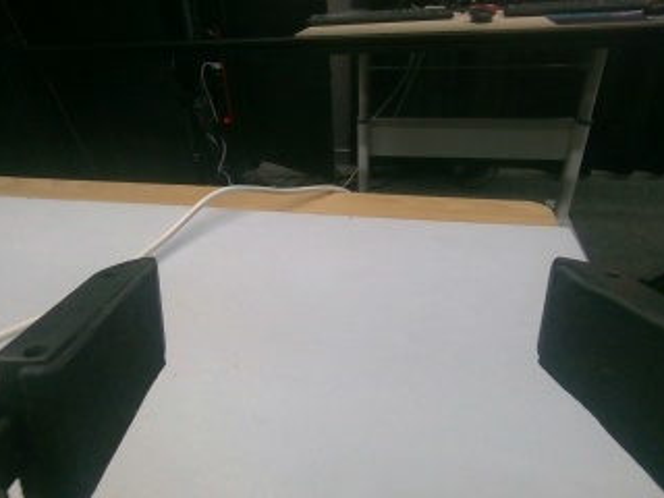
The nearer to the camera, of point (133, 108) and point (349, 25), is point (349, 25).
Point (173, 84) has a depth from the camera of 1.58 m.
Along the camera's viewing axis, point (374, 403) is 0.26 m out.
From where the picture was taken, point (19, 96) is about 1.35 m away.
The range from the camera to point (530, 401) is 0.26 m.
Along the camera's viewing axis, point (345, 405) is 0.26 m out.
